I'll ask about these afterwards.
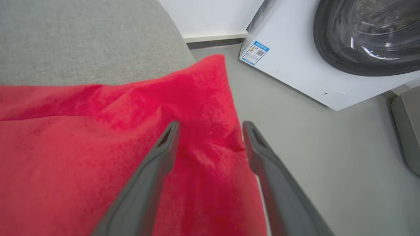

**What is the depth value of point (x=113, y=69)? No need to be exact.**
~0.17 meters

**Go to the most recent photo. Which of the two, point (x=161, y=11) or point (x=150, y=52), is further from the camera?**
point (x=161, y=11)

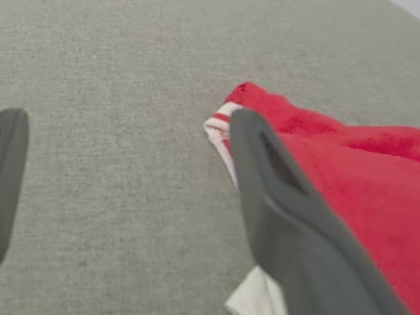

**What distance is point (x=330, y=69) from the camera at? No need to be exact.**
~0.33 meters

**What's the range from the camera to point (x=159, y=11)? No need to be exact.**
~0.36 meters

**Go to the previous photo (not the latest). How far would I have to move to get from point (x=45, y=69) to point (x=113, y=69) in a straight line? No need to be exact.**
~0.06 meters

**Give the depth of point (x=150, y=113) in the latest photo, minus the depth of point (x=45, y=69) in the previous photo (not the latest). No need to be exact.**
0.13 meters

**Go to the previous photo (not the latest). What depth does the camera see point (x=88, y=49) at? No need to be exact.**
~0.17 meters

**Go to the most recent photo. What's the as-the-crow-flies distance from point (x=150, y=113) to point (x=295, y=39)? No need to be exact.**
~0.13 meters

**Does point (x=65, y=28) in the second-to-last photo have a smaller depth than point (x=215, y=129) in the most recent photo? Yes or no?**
yes

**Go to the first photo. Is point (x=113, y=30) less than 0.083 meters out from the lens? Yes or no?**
no

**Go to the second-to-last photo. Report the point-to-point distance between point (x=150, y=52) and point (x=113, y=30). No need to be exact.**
~0.05 meters

